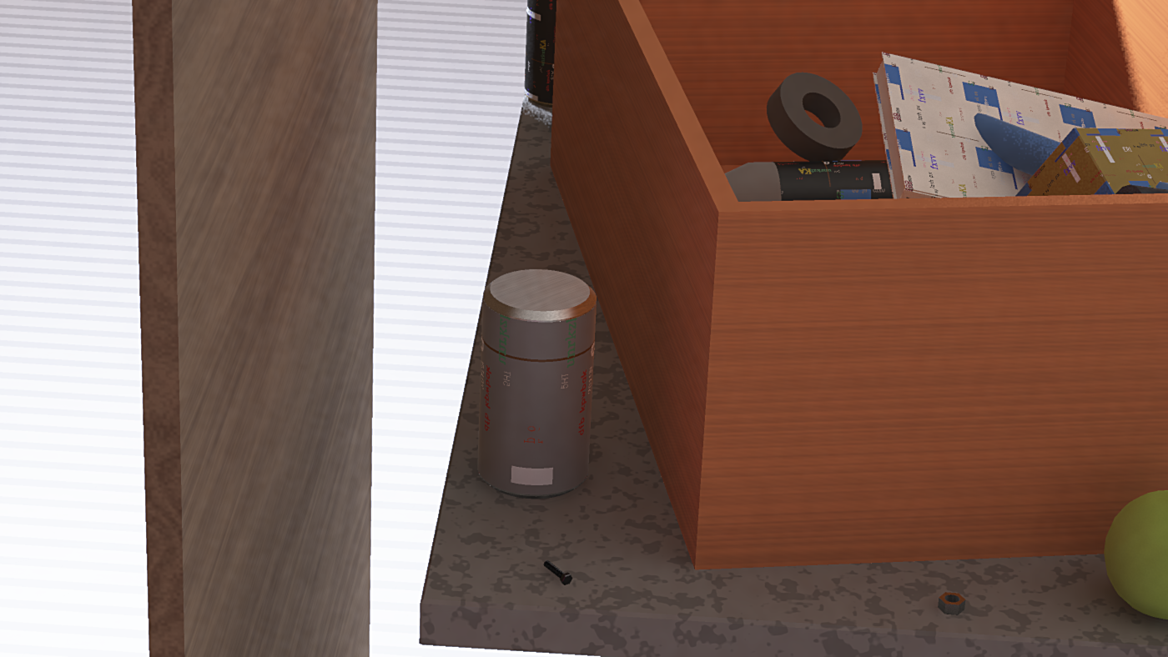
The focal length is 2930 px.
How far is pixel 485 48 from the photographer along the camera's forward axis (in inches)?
180.77

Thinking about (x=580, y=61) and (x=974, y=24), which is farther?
(x=974, y=24)

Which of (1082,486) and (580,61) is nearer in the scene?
(1082,486)

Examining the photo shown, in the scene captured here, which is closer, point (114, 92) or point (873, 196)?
point (873, 196)

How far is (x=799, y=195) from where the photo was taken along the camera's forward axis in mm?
2031

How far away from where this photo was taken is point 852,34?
7.100ft

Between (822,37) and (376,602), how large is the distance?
1.102m

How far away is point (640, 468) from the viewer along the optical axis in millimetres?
1761

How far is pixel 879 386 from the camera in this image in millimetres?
1620

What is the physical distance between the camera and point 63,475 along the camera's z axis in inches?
129.19

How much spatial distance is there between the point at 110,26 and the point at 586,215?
2732 millimetres

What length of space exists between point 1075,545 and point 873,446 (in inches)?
5.65

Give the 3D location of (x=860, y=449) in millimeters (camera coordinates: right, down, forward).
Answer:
(154, 68, 1636)

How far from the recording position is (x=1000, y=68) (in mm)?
2194

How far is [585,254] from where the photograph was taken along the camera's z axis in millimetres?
2028

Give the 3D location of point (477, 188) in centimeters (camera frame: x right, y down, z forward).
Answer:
(-14.8, -19.5, 407.9)

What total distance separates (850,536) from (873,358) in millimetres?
113
